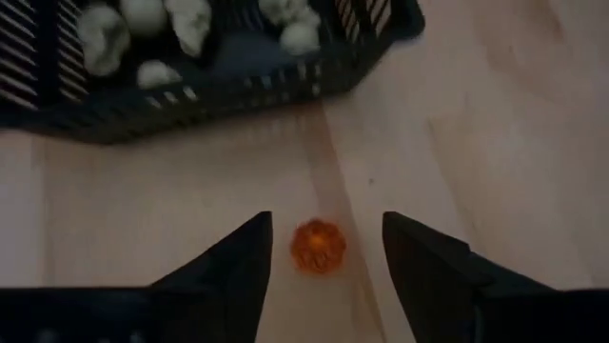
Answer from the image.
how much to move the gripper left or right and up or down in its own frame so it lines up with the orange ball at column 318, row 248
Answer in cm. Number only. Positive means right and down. (-0.5, 2.0)
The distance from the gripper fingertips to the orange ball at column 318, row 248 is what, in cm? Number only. 2.8
